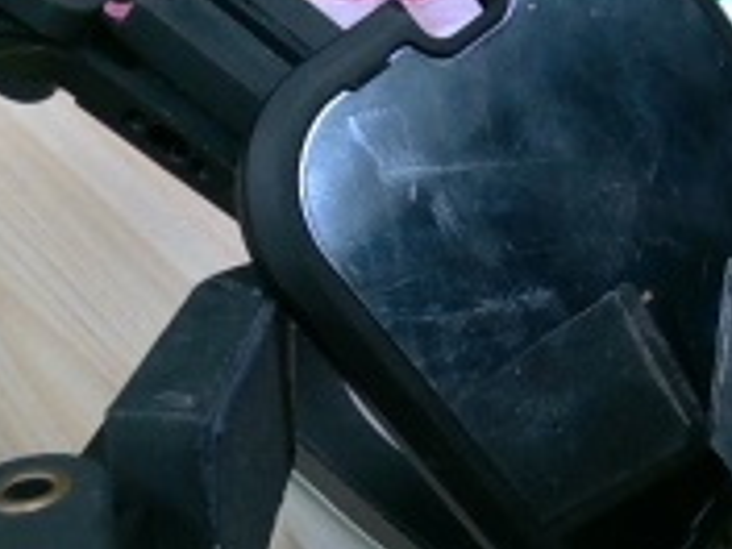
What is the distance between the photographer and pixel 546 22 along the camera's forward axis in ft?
0.396

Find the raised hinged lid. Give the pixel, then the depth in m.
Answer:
[551,226], 0.118 m

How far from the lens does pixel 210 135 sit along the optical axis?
120mm

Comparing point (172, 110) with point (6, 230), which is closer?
point (172, 110)

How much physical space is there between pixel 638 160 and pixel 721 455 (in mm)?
45

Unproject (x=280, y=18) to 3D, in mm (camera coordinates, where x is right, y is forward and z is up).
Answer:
(-11, 123, 35)

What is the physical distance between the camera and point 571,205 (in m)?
0.119

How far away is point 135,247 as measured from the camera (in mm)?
250

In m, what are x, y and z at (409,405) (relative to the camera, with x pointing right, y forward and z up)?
(0.006, 0.112, -0.016)

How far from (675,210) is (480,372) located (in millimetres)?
37

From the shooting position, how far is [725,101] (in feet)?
0.416

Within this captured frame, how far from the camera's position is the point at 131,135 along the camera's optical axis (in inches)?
4.78

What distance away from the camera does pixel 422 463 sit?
0.376ft

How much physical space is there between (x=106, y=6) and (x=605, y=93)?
0.065 metres

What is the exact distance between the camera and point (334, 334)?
0.349 feet

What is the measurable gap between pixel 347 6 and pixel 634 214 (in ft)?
0.451

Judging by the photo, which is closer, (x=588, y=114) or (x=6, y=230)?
(x=588, y=114)

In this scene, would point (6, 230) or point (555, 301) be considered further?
point (6, 230)
